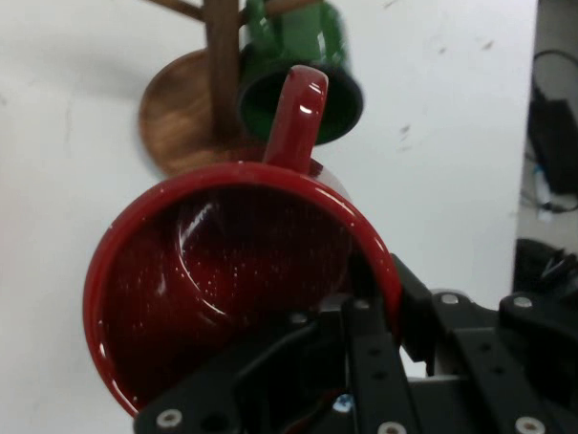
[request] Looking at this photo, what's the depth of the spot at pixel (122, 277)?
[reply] 7.5 inches
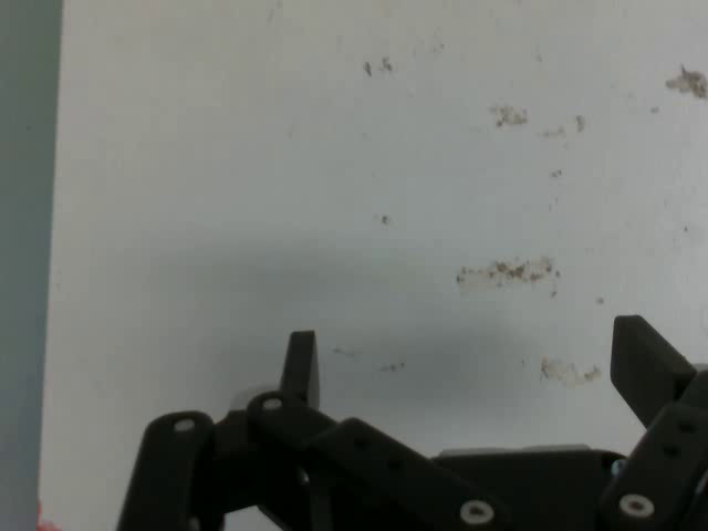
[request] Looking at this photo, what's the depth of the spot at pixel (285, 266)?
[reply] 12.2 inches
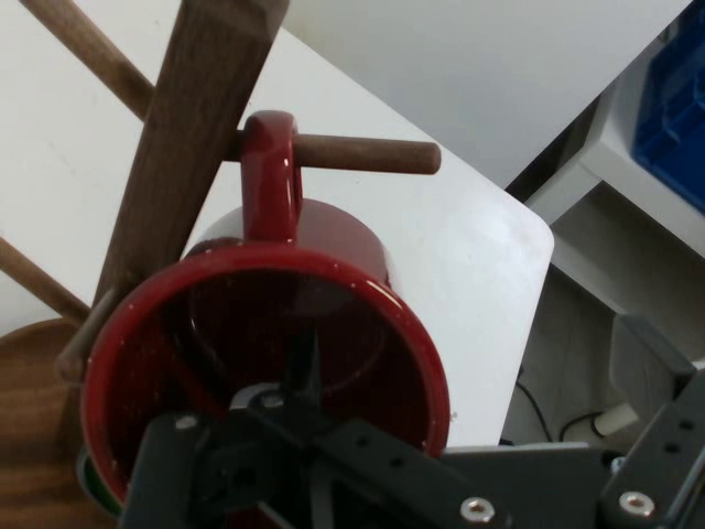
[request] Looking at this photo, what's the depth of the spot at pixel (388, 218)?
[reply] 23.2 inches
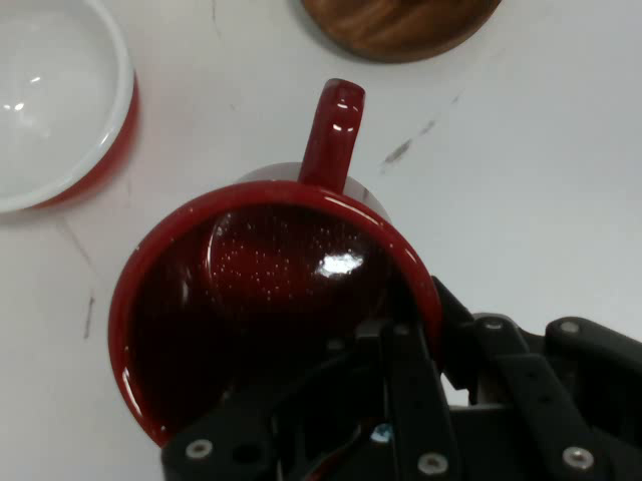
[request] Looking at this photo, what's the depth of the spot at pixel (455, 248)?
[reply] 14.1 inches
